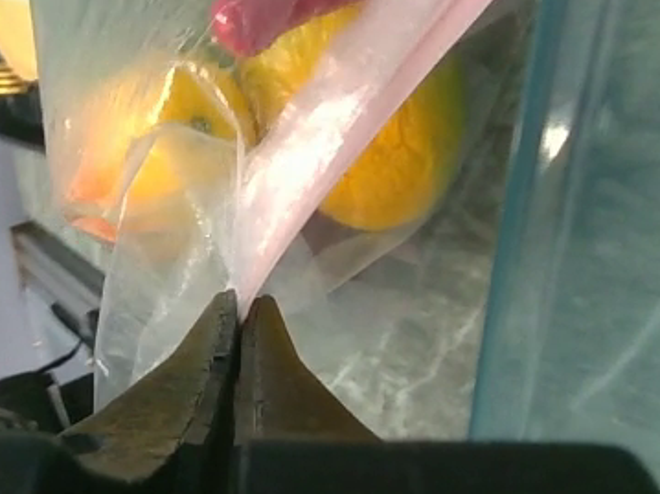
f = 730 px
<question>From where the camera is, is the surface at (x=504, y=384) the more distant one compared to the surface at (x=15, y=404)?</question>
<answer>no</answer>
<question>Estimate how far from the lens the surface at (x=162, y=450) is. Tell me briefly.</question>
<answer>Maybe 70 mm.</answer>
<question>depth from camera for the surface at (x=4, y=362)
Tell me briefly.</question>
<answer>786 mm, roughly.</answer>
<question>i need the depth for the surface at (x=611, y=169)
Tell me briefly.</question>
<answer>About 232 mm.</answer>
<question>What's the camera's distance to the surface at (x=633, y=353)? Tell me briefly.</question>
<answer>Around 246 mm.</answer>
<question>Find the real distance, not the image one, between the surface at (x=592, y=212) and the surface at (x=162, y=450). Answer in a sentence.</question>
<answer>It comes to 201 mm.</answer>
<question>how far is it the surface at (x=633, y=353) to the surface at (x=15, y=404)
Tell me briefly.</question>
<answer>Straight line: 393 mm.</answer>
